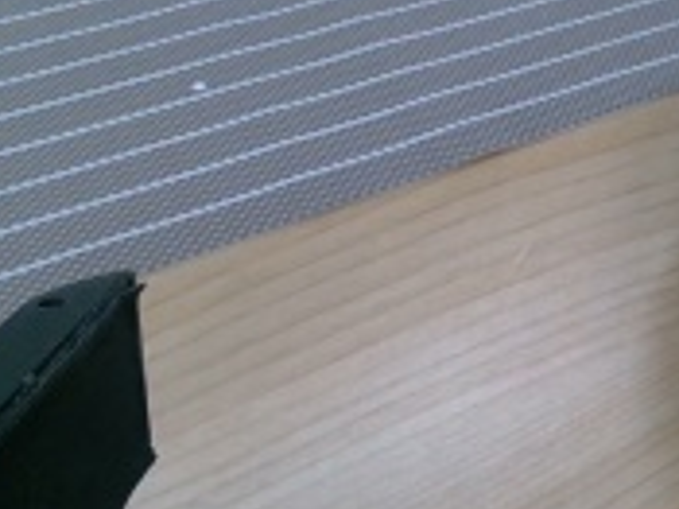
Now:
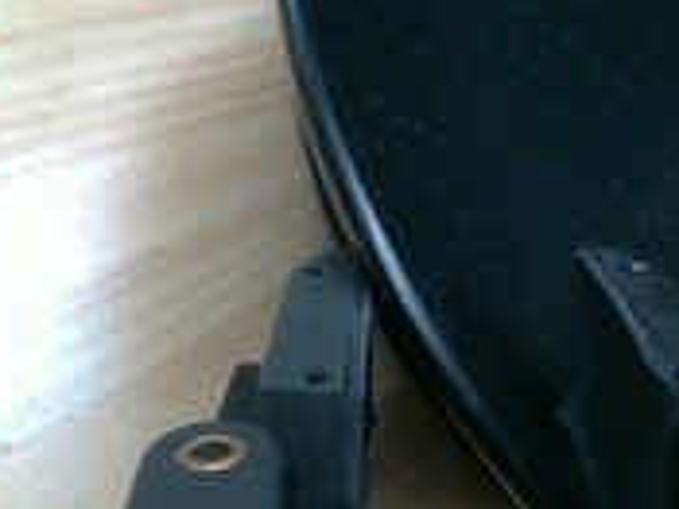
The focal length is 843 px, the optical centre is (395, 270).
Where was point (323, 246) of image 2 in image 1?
out of view
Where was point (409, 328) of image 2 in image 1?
moved
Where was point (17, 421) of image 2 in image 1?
out of view
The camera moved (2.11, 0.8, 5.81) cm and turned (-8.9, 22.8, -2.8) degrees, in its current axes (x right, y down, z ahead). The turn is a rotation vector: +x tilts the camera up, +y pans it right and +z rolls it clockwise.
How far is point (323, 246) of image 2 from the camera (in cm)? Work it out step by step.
In image 1: out of view, so can't triangulate
Depth by eye ≈ 16.1 cm
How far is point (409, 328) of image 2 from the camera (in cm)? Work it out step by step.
In image 1: it moved, so can't triangulate
Depth by eye ≈ 9.3 cm
